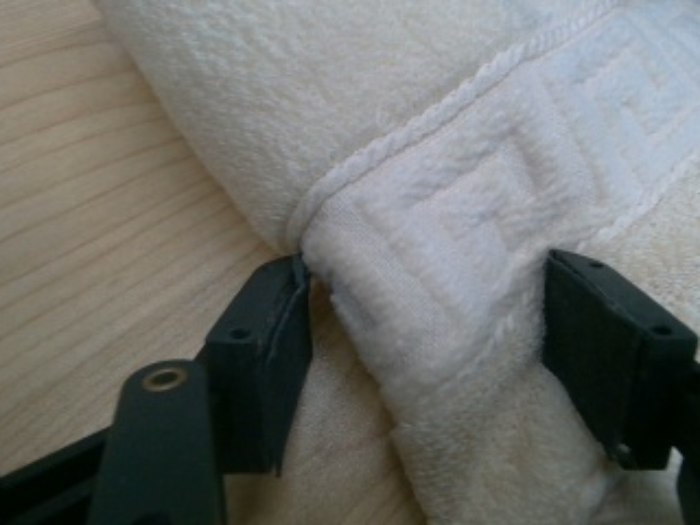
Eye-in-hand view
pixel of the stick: not found
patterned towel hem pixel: 484,141
